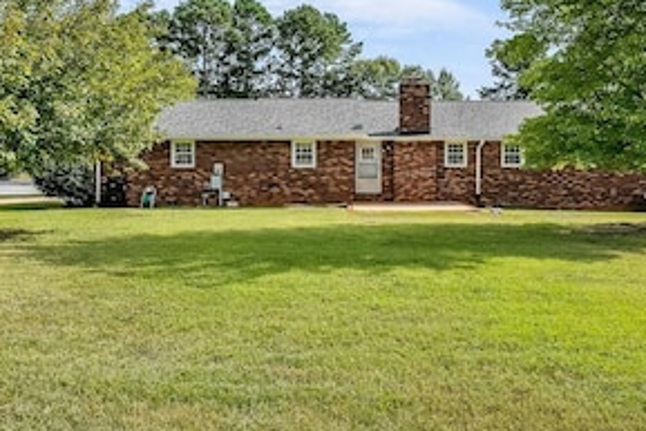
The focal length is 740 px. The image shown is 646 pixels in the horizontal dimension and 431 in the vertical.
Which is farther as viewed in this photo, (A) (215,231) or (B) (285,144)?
(B) (285,144)

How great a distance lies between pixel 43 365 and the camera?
5.70m

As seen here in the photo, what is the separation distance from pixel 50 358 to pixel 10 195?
1199 inches

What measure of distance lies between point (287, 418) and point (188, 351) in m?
1.73

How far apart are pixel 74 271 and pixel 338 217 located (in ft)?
32.5

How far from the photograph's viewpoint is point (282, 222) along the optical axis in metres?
18.0

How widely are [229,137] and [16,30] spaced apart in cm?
1210

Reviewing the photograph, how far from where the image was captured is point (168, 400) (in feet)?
16.1

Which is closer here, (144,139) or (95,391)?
(95,391)

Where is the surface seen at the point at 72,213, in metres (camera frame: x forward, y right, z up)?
(21.93, -7.34, 0.10)

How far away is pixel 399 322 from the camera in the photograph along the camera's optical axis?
277 inches

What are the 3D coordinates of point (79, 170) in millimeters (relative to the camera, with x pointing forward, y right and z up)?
(25183, -8238, 1555)

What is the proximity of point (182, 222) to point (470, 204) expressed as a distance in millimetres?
10769

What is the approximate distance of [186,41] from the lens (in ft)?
197

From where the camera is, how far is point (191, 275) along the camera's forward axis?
9770 mm

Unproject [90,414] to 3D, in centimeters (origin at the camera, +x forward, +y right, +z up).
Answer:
(467, -142, -121)

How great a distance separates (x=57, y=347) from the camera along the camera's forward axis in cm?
624

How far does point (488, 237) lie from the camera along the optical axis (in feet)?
47.5

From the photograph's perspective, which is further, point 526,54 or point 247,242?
point 526,54

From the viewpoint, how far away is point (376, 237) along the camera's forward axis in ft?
46.6

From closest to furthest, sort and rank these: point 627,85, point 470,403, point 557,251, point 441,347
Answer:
1. point 470,403
2. point 441,347
3. point 557,251
4. point 627,85

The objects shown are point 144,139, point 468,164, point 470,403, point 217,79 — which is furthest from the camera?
point 217,79

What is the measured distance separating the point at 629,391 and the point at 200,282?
18.2 feet
